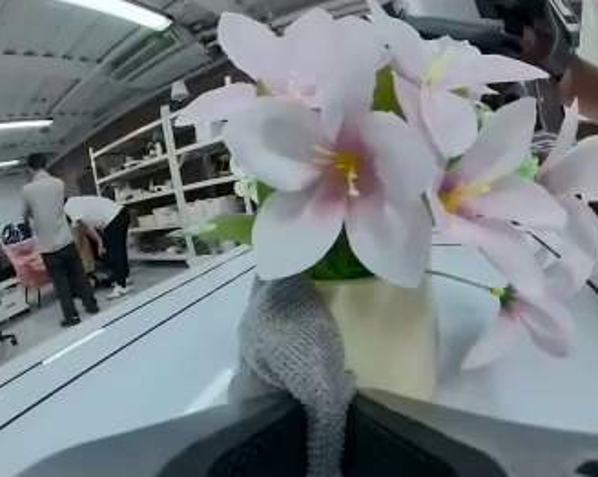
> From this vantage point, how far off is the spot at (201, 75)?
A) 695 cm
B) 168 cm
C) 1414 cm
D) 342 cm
D) 342 cm
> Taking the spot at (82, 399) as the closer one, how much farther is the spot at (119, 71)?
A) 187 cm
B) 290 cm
B) 290 cm
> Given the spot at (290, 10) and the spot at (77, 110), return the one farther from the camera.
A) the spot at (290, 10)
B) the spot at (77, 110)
B) the spot at (77, 110)
